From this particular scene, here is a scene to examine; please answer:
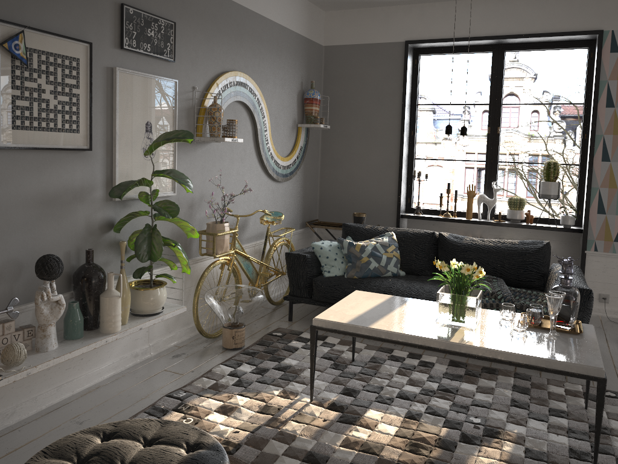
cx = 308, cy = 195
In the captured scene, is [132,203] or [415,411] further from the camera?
[132,203]

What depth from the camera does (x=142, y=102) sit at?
3.42 m

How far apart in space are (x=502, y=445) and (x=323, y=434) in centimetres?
89

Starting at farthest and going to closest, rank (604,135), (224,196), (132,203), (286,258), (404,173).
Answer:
(404,173), (604,135), (286,258), (224,196), (132,203)

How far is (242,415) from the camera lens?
2.86 meters

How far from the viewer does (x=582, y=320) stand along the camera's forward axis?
3614 mm

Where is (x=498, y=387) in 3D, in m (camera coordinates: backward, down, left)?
(-3.30, 1.19, -1.17)

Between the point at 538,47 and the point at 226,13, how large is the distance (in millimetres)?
3097

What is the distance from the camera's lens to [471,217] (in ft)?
18.1

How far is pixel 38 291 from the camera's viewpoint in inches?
103

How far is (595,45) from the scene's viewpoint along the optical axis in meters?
5.07

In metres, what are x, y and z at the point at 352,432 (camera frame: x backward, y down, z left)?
(-2.71, 1.20, -0.22)

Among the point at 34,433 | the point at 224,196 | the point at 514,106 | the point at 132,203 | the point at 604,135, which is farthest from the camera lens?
the point at 514,106

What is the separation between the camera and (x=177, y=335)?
3916mm

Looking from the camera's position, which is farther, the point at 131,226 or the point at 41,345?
the point at 131,226

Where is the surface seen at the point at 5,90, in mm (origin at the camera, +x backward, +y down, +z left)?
(-2564, -504, 1456)

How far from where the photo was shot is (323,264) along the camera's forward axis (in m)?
4.49

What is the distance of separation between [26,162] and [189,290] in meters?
1.67

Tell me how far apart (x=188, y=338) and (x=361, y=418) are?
5.50ft

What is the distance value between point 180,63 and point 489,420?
299 cm

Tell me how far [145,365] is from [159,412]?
705mm

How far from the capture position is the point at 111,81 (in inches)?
126
